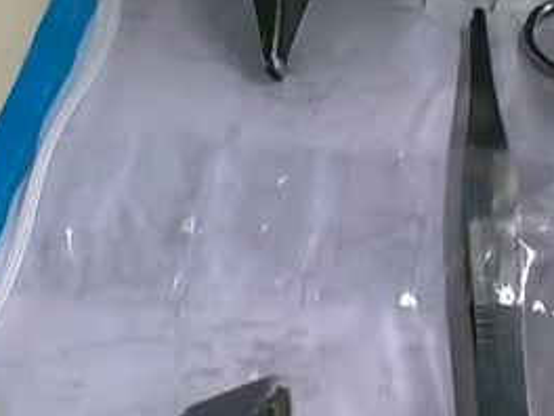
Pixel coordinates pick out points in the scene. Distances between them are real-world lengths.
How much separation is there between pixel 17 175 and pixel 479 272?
0.271 feet

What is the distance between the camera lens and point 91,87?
167mm

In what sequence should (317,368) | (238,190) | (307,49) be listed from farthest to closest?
(307,49) → (238,190) → (317,368)

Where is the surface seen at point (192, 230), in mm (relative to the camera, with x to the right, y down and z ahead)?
(-14, 4, 142)

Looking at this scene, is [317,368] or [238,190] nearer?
[317,368]

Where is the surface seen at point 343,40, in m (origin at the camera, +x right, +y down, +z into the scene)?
(0.014, -0.033, 0.171)

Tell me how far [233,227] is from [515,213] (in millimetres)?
47

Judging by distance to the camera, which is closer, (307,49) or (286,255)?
(286,255)

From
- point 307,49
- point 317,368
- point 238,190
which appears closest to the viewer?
point 317,368

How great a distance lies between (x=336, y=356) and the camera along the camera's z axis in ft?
0.406

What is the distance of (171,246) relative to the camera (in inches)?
5.51

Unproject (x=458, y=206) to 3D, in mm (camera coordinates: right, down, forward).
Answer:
(31, 0, 141)

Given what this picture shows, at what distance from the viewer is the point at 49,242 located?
142mm

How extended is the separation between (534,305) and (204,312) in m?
0.052

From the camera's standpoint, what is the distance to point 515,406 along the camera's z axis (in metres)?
0.115

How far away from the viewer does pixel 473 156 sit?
0.148m

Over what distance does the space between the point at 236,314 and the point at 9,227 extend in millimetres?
43

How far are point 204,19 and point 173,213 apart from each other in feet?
0.165

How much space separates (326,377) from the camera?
0.399 ft

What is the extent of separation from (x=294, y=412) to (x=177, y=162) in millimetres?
54

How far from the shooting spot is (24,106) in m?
0.167

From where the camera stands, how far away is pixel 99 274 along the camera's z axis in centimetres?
13.7
